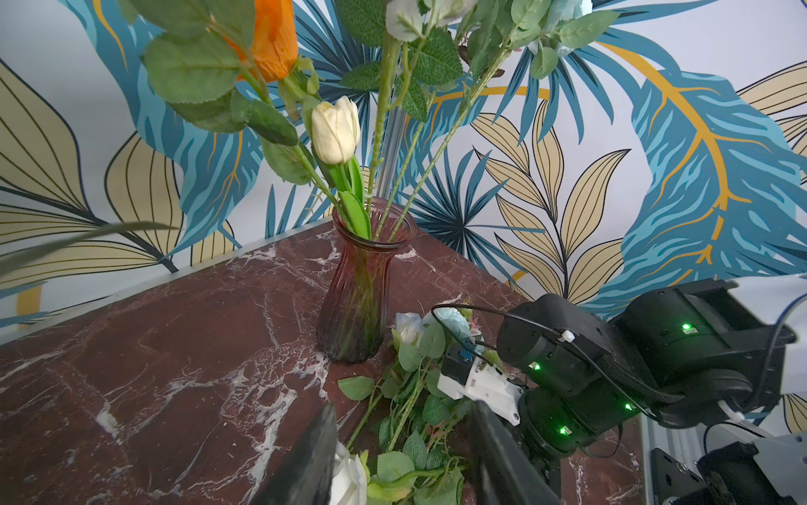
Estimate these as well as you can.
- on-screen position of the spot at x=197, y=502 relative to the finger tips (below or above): below
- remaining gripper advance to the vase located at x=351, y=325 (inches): 9.1
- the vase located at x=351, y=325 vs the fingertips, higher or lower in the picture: higher
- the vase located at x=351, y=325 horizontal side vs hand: left
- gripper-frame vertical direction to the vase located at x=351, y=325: down
